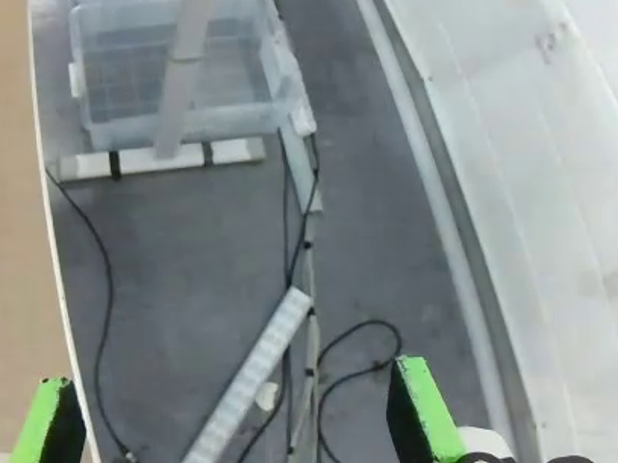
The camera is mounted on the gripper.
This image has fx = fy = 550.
Operator: Along the viewing direction, how far away is the point at 164,416?
Robot: 1.113 meters
Operator: In this image, which is closer: the point at 129,347 or the point at 429,323?
Robot: the point at 129,347
Operator: How far away does the point at 135,26 sit from the point where this was shot?
Robot: 1.336 meters
Operator: Where along the depth axis is the point at 377,413, counting from the camera?
Robot: 1.263 meters
Operator: Please tell me the depth of the point at 64,242 as seen from the camera.
Robot: 1.166 meters
